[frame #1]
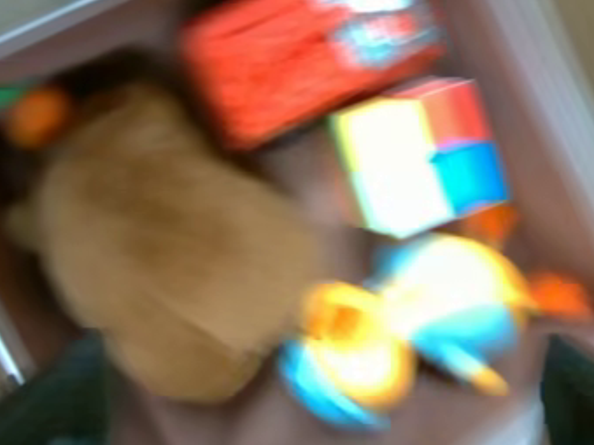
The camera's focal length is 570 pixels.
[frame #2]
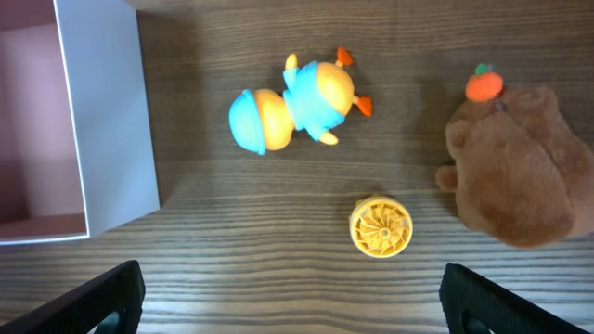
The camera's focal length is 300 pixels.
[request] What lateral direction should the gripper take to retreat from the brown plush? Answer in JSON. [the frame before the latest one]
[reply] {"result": "right"}
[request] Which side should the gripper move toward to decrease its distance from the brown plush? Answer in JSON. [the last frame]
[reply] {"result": "right"}
